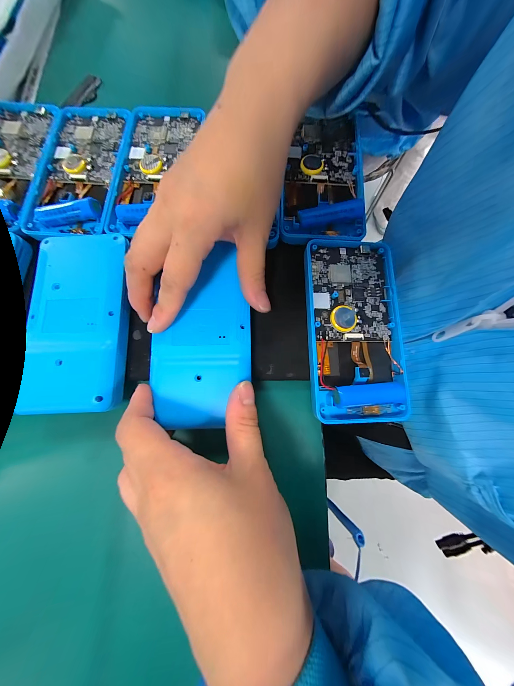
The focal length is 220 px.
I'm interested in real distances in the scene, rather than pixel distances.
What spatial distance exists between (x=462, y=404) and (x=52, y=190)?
364 millimetres

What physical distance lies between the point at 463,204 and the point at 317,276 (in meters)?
0.102

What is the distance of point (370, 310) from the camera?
17.1 cm

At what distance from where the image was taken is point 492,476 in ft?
0.416

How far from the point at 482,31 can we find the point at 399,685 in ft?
1.016

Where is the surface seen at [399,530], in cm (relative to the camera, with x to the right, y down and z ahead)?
(52.8, 69.5, 80.5)

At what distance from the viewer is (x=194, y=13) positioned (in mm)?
320

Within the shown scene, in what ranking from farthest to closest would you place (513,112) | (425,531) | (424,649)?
1. (425,531)
2. (513,112)
3. (424,649)

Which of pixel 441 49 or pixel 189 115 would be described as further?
pixel 189 115

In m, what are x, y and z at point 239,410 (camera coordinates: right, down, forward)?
(-0.011, 0.041, 0.131)

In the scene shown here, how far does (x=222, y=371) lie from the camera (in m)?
0.154

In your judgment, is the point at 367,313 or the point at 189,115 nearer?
the point at 367,313

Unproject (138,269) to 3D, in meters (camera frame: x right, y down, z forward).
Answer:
(-0.071, -0.044, 0.130)

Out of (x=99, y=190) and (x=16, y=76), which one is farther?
(x=16, y=76)

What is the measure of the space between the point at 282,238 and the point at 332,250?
0.139ft

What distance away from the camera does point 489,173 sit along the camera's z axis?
13.0cm

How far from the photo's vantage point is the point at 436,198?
15.0 centimetres

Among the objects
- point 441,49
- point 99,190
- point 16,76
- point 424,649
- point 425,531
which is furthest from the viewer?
point 425,531

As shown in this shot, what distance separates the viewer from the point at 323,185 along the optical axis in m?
0.192

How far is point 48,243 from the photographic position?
0.569ft

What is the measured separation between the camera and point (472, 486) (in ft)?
0.435

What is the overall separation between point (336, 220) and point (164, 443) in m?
0.198

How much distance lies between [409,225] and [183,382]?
210mm
